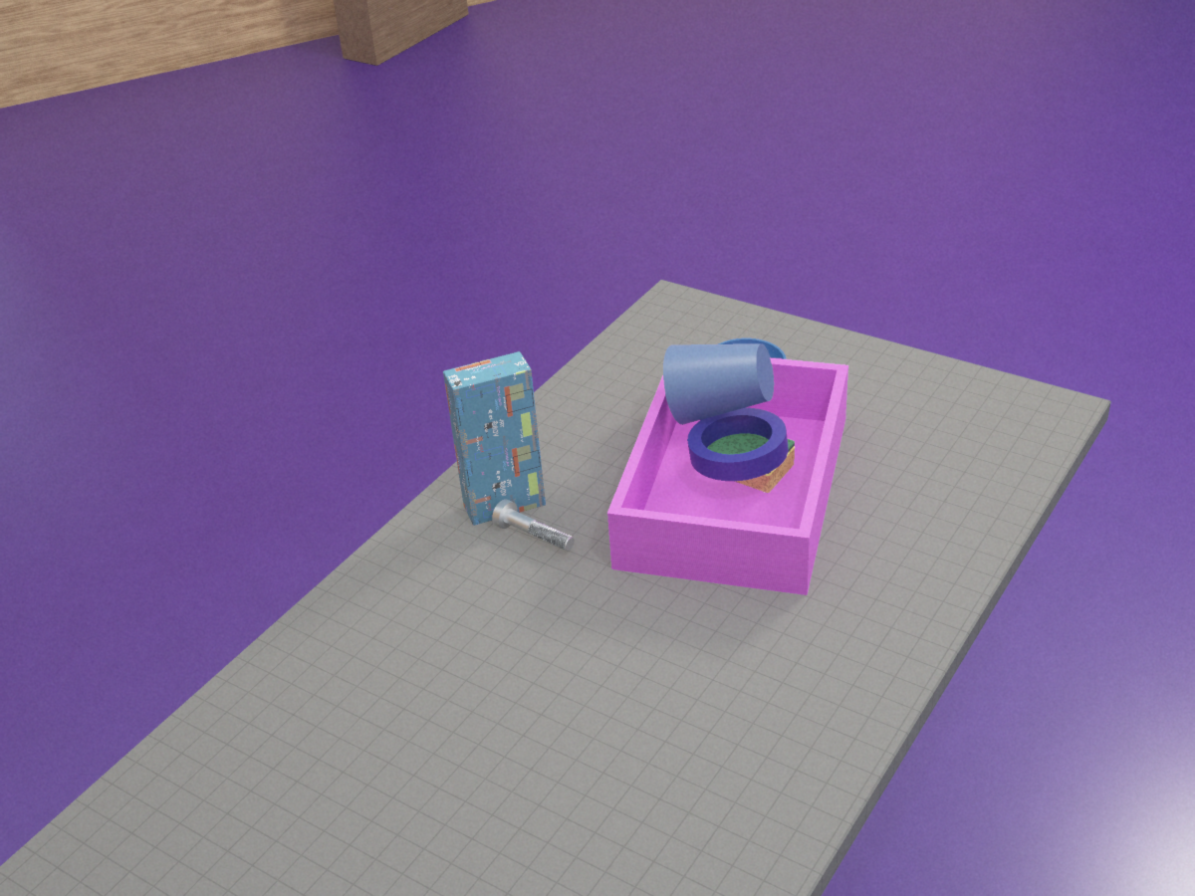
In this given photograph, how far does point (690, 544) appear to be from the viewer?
4.670 feet

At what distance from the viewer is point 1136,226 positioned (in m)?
3.212

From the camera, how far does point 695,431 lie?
155.0cm

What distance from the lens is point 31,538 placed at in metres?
2.573

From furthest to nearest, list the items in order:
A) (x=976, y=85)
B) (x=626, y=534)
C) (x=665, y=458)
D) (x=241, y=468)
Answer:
(x=976, y=85) > (x=241, y=468) > (x=665, y=458) > (x=626, y=534)

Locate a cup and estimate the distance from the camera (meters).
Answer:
(715, 379), 1.511 meters

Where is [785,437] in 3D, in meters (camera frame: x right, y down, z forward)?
(0.197, -0.011, 1.514)

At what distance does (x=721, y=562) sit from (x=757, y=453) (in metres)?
0.135

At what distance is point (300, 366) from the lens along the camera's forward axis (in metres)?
2.966

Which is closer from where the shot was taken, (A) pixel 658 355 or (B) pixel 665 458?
(B) pixel 665 458

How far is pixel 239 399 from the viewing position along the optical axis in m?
2.884

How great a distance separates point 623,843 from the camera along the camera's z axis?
3.935 feet

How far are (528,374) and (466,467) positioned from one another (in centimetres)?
12.1

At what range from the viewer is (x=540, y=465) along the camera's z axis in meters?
1.528

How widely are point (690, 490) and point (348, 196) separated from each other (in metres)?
2.238

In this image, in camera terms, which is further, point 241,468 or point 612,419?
point 241,468

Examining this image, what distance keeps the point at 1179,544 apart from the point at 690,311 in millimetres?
1038

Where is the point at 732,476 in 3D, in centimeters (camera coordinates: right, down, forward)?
(14.1, 3.0, 149.9)
